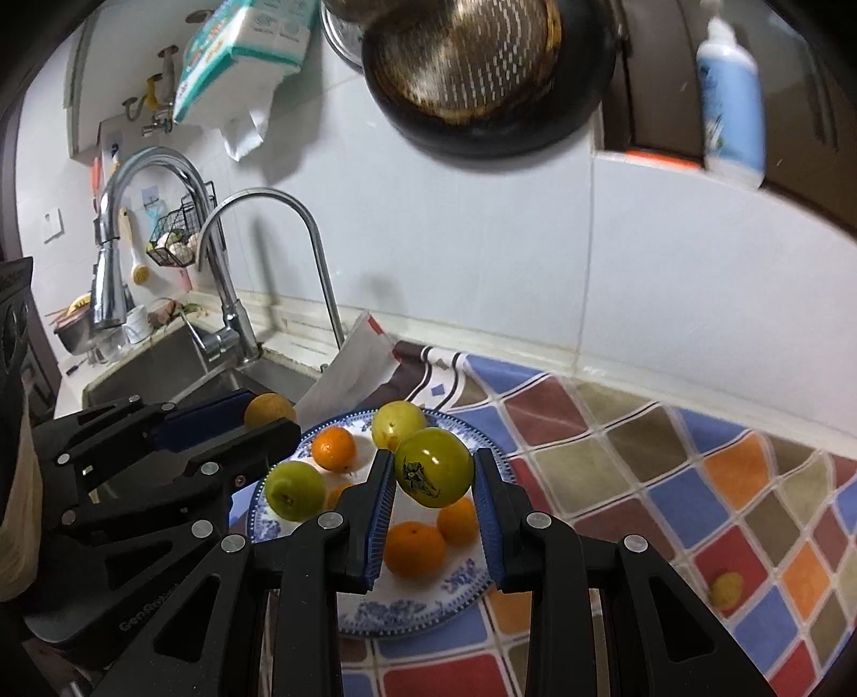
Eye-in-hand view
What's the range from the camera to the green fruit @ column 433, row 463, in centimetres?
About 10 cm
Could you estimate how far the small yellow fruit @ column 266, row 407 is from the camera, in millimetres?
About 143 mm
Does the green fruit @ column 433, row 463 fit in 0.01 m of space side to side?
Nope
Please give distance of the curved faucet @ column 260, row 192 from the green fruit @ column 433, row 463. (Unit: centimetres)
About 27 cm
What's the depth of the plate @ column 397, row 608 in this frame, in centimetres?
About 17 cm
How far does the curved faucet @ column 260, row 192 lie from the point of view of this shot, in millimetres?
About 227 mm
